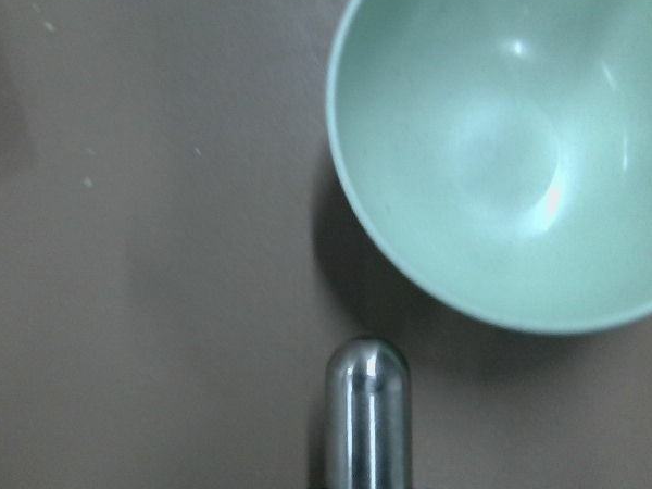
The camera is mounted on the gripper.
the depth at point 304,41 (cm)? 21.1
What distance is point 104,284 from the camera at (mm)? 205
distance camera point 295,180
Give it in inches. 8.2
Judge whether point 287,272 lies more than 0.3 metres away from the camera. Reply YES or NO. NO.
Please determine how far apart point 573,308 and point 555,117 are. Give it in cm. 8.5
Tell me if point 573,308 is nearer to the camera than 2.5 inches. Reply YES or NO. NO.
